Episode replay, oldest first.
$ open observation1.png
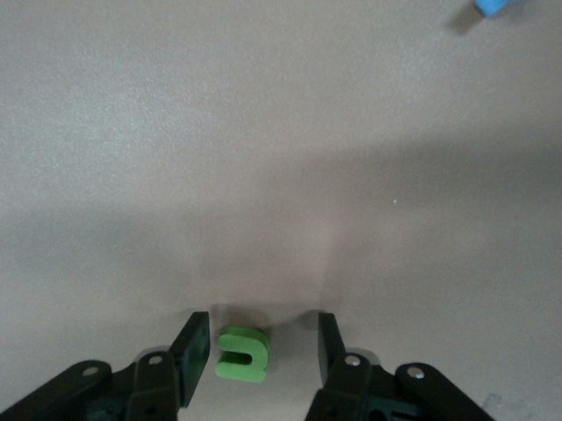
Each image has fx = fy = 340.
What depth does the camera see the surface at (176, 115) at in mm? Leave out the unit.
143
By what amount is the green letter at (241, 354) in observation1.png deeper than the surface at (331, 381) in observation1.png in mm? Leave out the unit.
59
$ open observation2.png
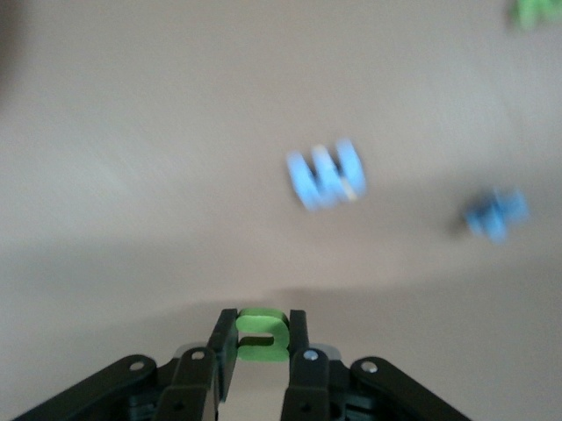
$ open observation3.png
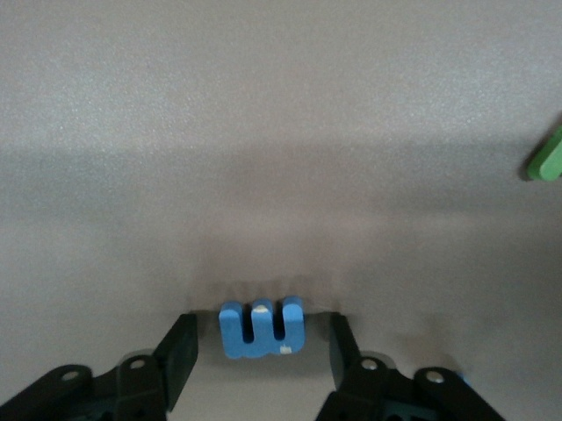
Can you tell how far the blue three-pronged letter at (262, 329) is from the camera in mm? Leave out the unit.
146
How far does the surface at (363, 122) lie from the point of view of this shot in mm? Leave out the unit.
136
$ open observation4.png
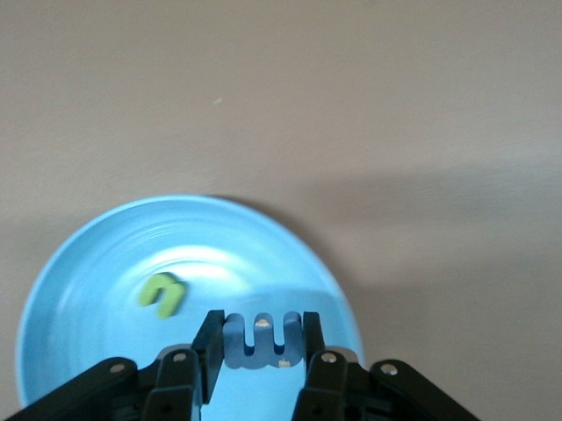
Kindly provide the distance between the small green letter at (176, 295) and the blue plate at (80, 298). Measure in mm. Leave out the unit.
61
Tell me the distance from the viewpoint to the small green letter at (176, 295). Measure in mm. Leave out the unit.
208
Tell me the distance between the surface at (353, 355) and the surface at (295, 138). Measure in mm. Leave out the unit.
127
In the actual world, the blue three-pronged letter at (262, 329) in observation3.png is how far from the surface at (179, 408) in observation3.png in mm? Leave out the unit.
64
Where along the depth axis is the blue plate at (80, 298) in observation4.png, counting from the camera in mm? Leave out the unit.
209
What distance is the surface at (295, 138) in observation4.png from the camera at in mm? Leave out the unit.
210
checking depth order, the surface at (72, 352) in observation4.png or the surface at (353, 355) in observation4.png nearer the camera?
surface at (353, 355) in observation4.png
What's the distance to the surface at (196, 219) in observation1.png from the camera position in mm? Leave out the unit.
152
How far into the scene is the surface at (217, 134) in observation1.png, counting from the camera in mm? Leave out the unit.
144
